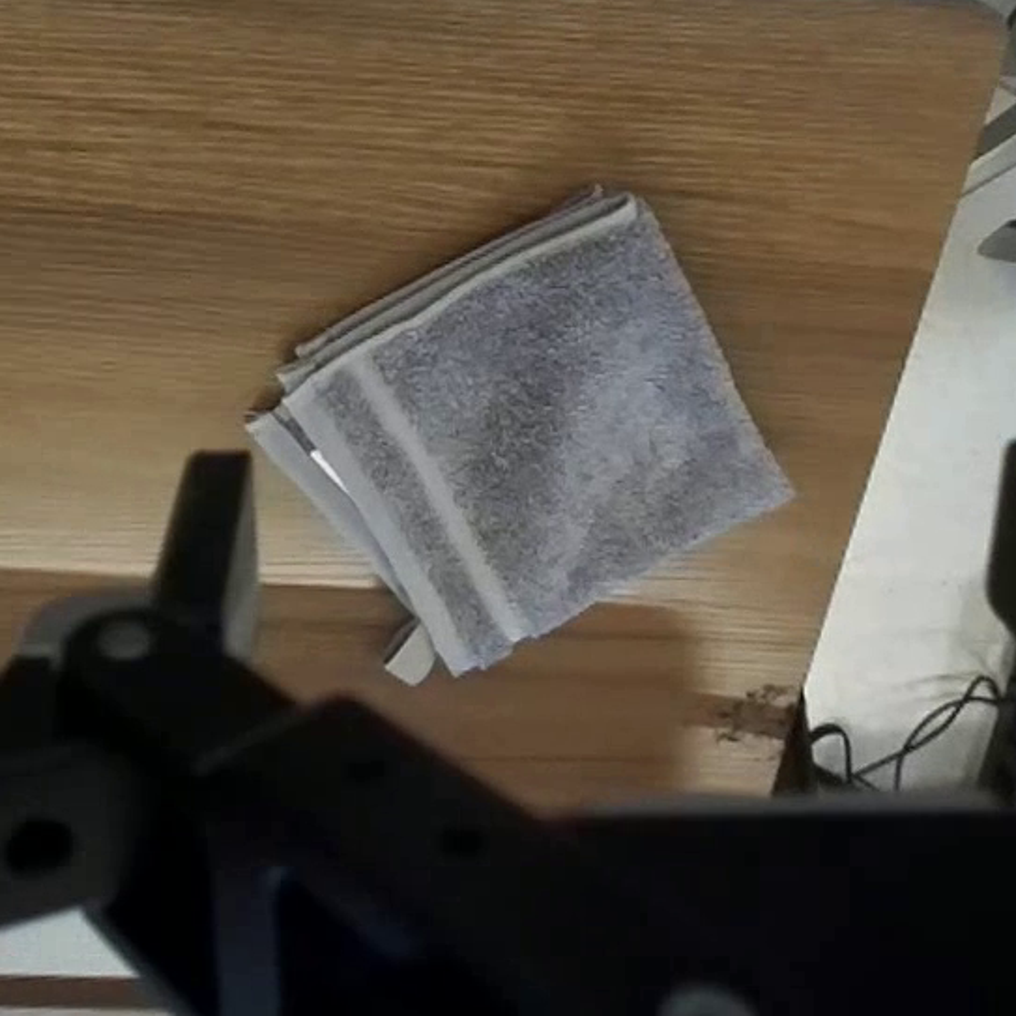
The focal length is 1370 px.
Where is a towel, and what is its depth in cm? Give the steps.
Location: (513, 438)
Edge pixels: (341, 534), (708, 331)
Span in pixels = sqrt((708 - 341)^2 + (534 - 331)^2) = 419 px
True span ≈ 18.1 cm
Distance from the camera = focal length * true span / span in pixels = 1370 * 18.1 / 419 = 59.2 cm
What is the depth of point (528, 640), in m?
0.657
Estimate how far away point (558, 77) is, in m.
0.524
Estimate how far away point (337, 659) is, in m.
0.661
